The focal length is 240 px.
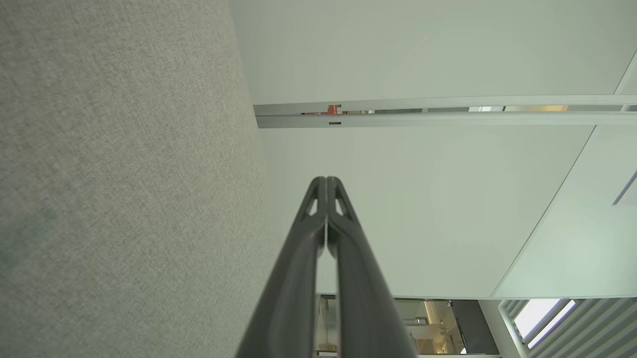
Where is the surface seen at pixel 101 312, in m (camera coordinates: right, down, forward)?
(-0.133, 0.087, 0.137)

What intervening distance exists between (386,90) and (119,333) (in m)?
0.659

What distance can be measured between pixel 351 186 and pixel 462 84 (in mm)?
432

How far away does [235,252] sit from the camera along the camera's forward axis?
30.1cm

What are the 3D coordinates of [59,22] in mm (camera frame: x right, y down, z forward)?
(-135, -75, 114)

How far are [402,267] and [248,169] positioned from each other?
0.967 m

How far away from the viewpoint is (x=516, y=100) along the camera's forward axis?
24.79 inches

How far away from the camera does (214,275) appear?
0.828 ft

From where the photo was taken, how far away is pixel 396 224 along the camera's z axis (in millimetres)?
920

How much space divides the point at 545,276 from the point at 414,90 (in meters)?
1.136

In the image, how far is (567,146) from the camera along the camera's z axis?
696 mm

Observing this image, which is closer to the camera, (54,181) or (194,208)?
(54,181)

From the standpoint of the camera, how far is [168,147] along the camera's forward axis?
0.193 meters

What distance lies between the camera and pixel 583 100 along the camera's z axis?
0.615 metres

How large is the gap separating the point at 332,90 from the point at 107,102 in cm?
56.2

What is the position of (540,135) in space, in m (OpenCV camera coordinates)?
(0.632, -0.096, 0.684)

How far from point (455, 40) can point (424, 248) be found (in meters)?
0.771

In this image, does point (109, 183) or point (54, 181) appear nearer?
point (54, 181)

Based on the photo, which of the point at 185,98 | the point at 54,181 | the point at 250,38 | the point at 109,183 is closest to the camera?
the point at 54,181

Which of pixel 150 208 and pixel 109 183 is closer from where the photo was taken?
pixel 109 183

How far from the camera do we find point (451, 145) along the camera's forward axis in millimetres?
726

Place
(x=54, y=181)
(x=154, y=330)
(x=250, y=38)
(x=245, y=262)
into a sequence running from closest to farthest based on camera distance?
(x=54, y=181), (x=154, y=330), (x=245, y=262), (x=250, y=38)

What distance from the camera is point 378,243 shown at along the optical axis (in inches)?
38.72
